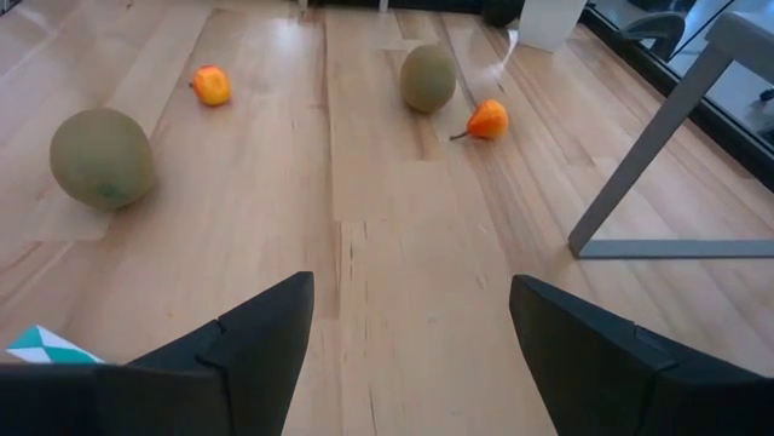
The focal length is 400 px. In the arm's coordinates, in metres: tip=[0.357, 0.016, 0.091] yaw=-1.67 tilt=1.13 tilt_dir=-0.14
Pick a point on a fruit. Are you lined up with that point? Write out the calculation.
Fruit: pixel (100, 159)
Where the gripper would land if it went straight down: (384, 418)
Error right in the picture ~ -0.167 m
Error up in the picture ~ 0.117 m
Picture right, in the arm's axes = (cos(yaw), sin(yaw)) = (cos(-1.67), sin(-1.67)) = (-0.099, -0.995)
Picture up, in the arm's axes = (-sin(yaw), cos(yaw)) = (0.995, -0.099)
Move = error right * picture right + error up * picture up = -0.167 * (-0.099, -0.995) + 0.117 * (0.995, -0.099) = (0.133, 0.155) m
Goal = tip + move = (0.357, 0.016) + (0.133, 0.155) = (0.490, 0.171) m
Distance to move = sqrt(0.133**2 + 0.155**2) = 0.204 m
Lined up (within 0.02 m)? 0.204 >= 0.02, so no
